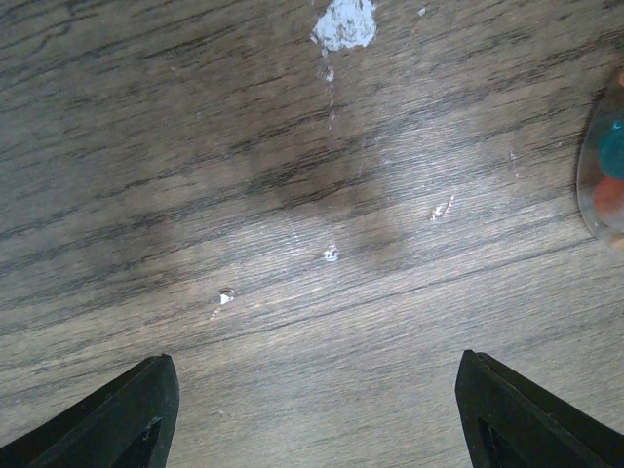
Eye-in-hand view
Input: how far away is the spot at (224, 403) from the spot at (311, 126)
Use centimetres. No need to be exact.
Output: about 10 cm
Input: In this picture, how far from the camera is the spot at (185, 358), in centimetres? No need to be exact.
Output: about 12 cm
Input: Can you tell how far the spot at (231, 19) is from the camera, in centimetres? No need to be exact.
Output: about 8 cm
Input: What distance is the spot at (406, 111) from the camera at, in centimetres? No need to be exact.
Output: about 9 cm
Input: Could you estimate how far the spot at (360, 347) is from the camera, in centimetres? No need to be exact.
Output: about 13 cm
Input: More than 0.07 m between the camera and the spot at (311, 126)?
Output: yes
